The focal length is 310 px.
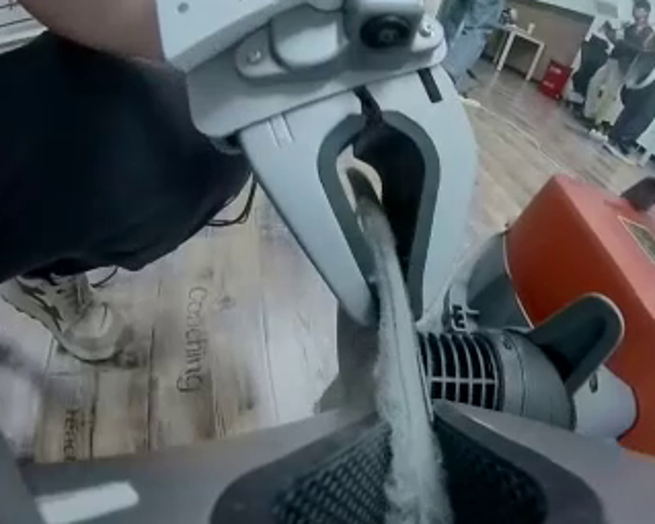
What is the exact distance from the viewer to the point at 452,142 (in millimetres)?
109

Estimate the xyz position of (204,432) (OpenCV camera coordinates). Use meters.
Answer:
(-0.194, 0.249, 0.445)

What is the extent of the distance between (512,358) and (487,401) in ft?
0.075

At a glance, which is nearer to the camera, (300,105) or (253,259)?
(300,105)

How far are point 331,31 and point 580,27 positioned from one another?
558.4 centimetres

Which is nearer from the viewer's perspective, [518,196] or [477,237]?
[477,237]

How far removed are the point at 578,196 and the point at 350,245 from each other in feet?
0.566

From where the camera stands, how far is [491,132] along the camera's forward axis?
60.04 inches

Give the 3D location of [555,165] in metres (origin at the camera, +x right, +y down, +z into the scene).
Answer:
(1.245, -0.559, 1.375)

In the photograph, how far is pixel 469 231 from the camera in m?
0.828

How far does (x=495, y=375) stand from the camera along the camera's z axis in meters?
0.115

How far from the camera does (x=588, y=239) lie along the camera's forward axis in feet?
0.460

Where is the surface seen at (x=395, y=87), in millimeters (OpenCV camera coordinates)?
(23, -68, 109)

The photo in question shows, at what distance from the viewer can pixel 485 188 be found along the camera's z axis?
1037 mm

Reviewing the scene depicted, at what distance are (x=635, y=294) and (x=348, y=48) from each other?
0.178 metres

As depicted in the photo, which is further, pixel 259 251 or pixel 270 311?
pixel 259 251

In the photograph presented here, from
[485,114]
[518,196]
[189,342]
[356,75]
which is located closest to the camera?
[356,75]

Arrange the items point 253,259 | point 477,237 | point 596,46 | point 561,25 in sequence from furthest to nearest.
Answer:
point 561,25 → point 596,46 → point 477,237 → point 253,259

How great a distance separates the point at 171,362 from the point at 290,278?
271 millimetres

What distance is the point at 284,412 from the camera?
473mm

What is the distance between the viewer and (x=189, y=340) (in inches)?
21.60

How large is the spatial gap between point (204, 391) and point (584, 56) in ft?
17.257

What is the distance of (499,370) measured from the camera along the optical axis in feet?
0.379
